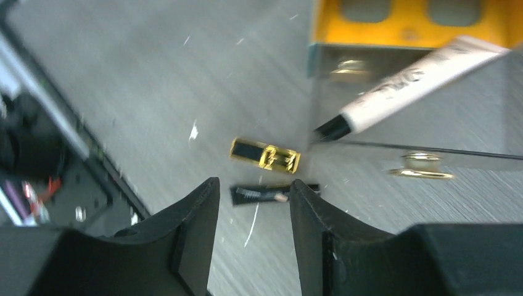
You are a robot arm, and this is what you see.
With y pointing up, when moving the mouse from the black tube at (x=259, y=195) to the black cap at (x=335, y=127), is the vertical offset positive or negative?

positive

If the photo were flipped upside down, which of the black cap at (x=335, y=127) or the black tube at (x=259, y=195) would end up nearer the top edge?

the black tube

